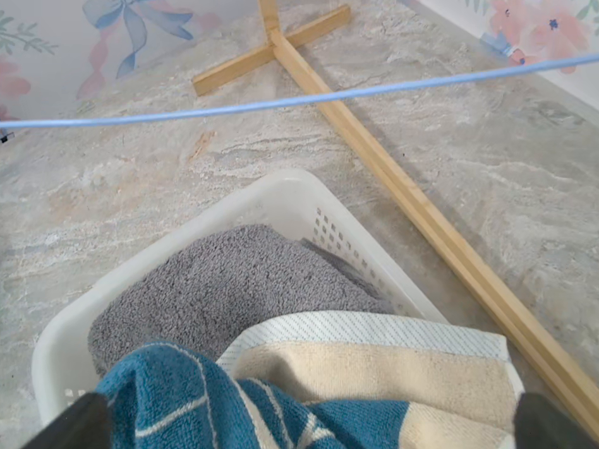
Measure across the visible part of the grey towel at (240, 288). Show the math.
Real span ≈ 16.7 cm
Opposite edges: (91, 327), (332, 265)
Span in pixels = √((332 − 91)² + (327 − 265)²) = 249 px
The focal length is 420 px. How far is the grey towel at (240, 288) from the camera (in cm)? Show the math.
Depth = focal length × real span / span in pixels = 420 × 16.7 / 249 = 28.2 cm
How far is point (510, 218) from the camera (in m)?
0.463
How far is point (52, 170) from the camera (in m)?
0.565
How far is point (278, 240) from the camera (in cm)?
32.0
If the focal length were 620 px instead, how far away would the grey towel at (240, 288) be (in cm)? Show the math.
Depth = focal length × real span / span in pixels = 620 × 16.7 / 249 = 41.6 cm
